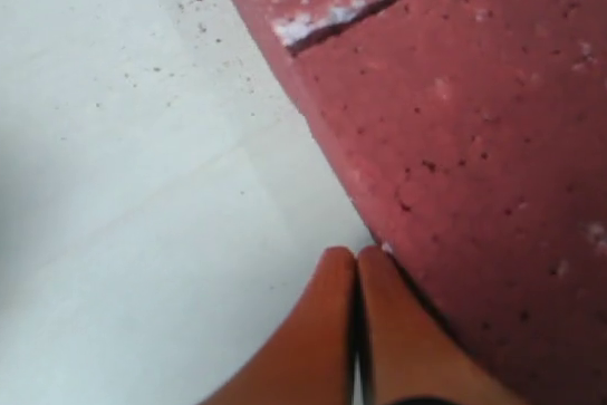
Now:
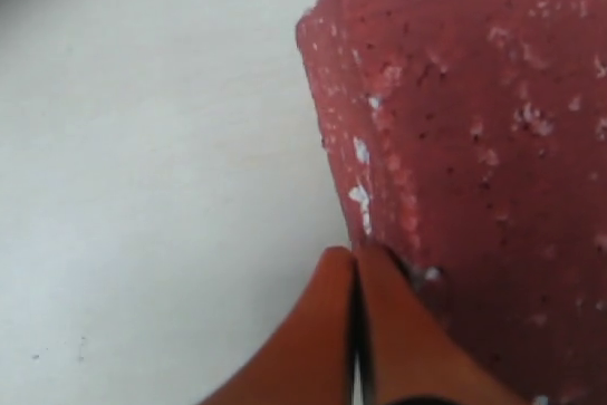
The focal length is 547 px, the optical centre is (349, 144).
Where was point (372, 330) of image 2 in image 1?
on the gripper
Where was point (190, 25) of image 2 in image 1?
out of view
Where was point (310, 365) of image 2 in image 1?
on the gripper
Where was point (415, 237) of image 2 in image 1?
moved
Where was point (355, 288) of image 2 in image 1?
on the gripper
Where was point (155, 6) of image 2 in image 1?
out of view
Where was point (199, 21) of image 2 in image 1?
out of view
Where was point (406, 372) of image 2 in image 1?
on the gripper
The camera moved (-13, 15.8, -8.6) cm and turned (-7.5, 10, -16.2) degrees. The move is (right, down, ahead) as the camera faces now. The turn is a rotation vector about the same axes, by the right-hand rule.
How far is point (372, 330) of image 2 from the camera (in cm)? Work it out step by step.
Match in image 1: it moves with the camera, so can't triangulate
Estimated depth ≈ 8.3 cm
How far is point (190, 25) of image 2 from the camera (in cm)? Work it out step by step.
Match in image 1: out of view, so can't triangulate
Estimated depth ≈ 17.9 cm
